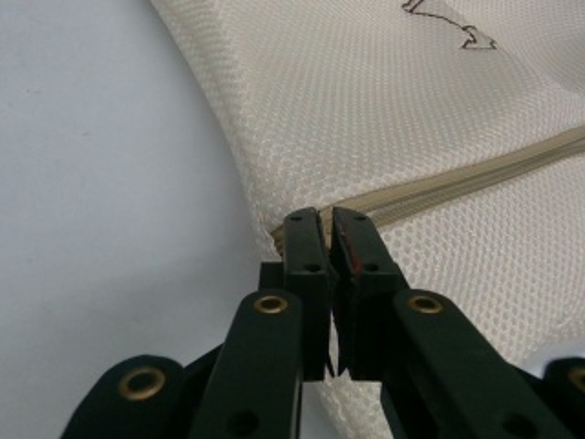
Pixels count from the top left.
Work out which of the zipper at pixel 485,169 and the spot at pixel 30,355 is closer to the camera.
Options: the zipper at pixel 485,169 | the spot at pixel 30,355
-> the spot at pixel 30,355
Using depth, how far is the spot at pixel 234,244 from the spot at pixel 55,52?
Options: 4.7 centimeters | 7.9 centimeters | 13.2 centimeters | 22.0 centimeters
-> 13.2 centimeters
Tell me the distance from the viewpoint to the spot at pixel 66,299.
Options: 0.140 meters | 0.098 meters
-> 0.140 meters
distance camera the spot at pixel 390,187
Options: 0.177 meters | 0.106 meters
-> 0.177 meters
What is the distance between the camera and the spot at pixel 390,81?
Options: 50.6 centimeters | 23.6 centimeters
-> 23.6 centimeters
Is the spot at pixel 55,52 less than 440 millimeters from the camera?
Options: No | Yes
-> Yes
